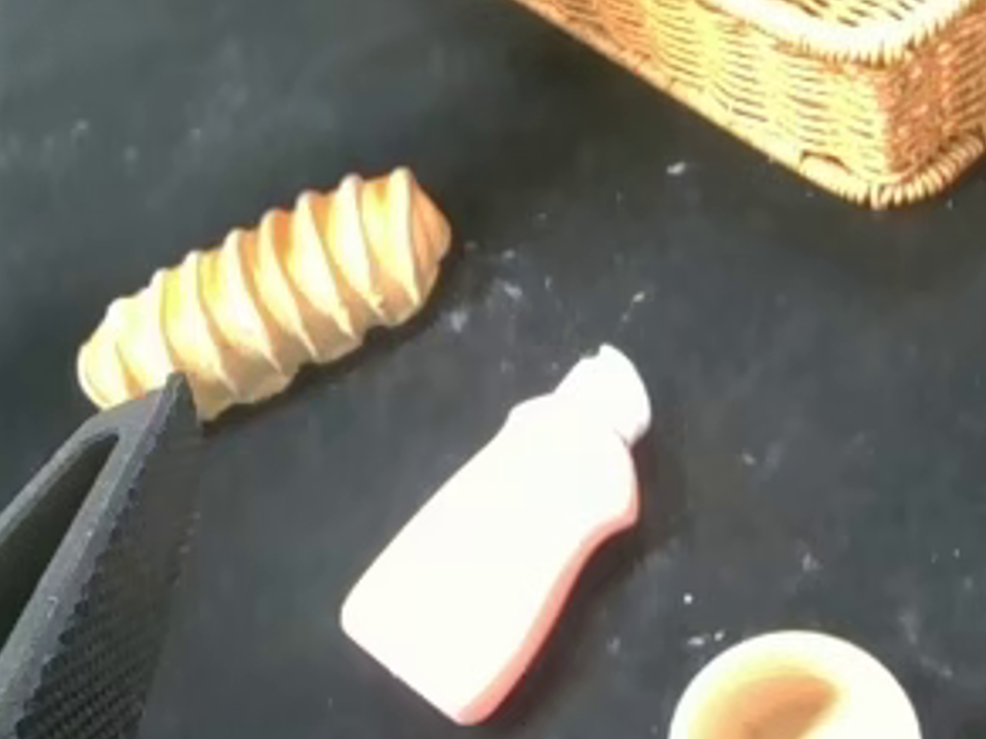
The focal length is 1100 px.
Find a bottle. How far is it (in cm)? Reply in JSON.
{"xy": [462, 591], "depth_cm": 31.0}
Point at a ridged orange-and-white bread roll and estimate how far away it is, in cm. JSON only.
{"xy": [272, 300], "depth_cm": 39.0}
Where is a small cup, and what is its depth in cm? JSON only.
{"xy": [791, 733], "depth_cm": 28.3}
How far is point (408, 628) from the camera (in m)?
0.309
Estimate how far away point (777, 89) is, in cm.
35.1
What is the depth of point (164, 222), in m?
0.487
